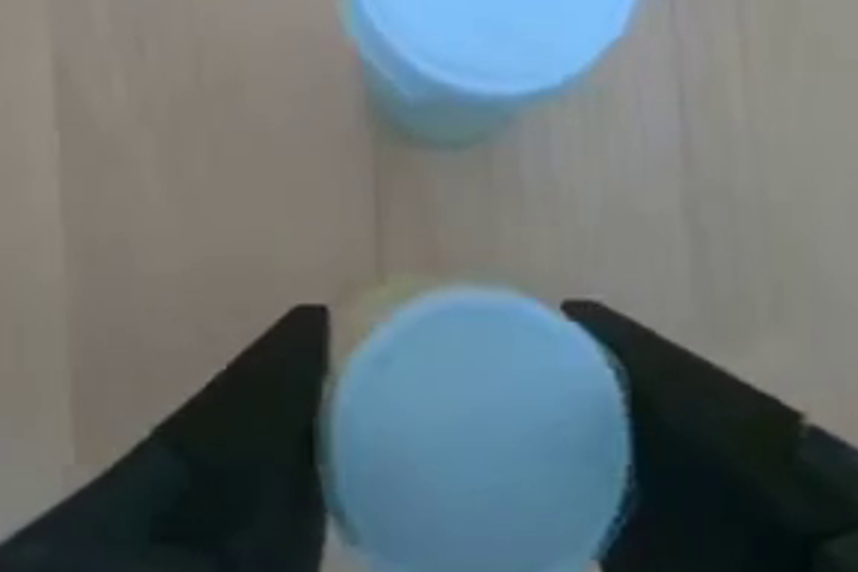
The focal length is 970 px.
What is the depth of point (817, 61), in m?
0.145
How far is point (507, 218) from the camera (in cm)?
14.4
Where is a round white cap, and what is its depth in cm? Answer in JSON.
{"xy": [478, 445], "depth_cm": 8.1}
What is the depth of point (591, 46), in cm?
8.3
